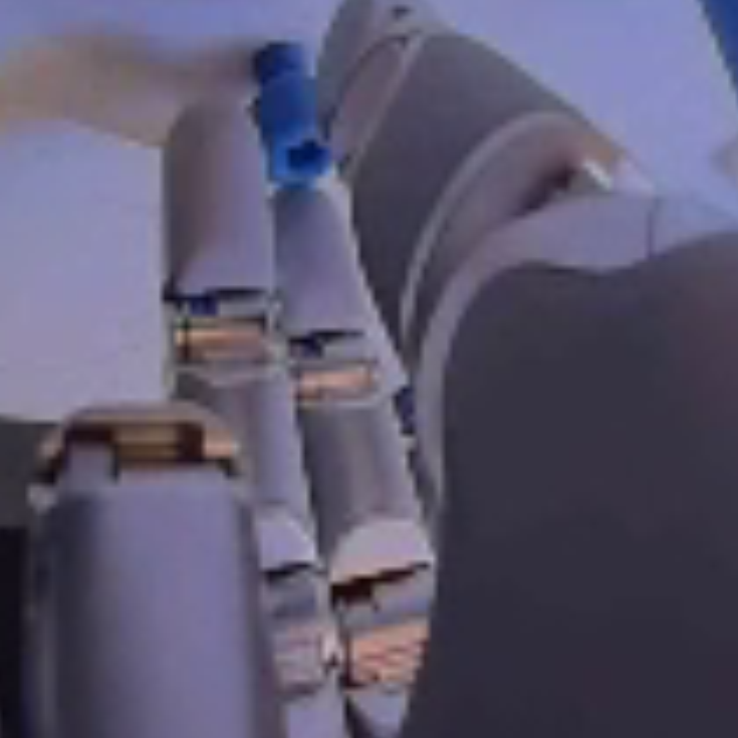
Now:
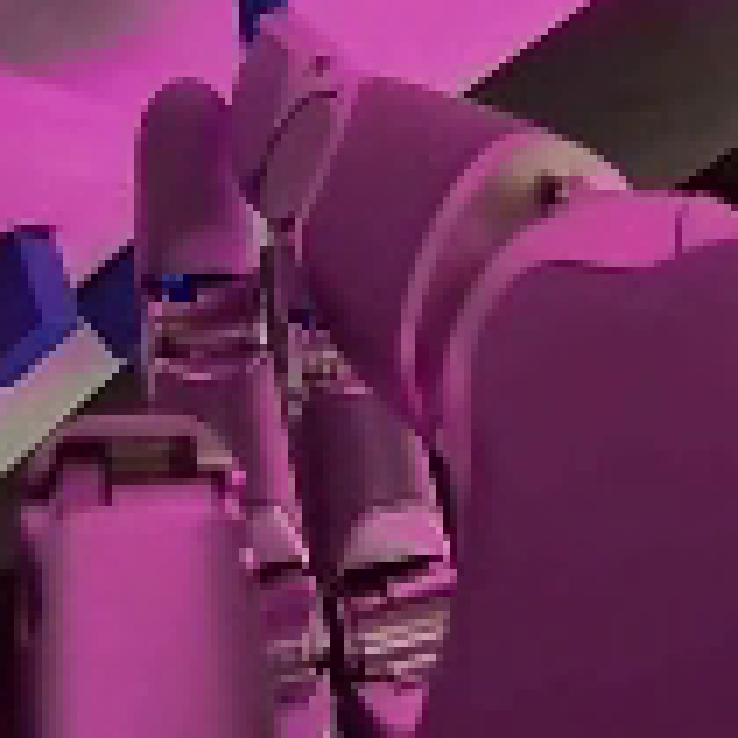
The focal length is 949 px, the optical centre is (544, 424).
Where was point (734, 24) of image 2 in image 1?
out of view
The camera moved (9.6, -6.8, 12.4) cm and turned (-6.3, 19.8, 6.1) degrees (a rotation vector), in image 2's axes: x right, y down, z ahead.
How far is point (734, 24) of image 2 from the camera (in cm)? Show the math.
In image 1: out of view, so can't triangulate
Depth by eye: about 34.8 cm
